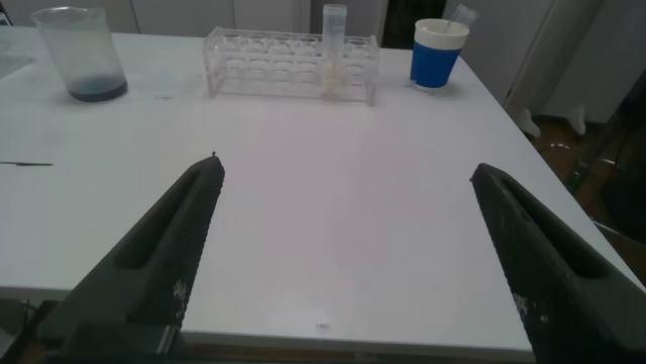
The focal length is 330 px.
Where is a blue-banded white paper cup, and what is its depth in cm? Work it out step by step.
Pixel: (440, 34)
Endpoints: (436, 87), (443, 19)
Apparent span = √((443 − 436)² + (87 − 19)²) = 68 px
True span ≈ 10.2 cm
Depth = focal length × true span / apparent span = 330 × 10.2 / 68 = 49.5 cm
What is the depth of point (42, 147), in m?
0.37
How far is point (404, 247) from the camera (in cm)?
28.3
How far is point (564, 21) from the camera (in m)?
1.40
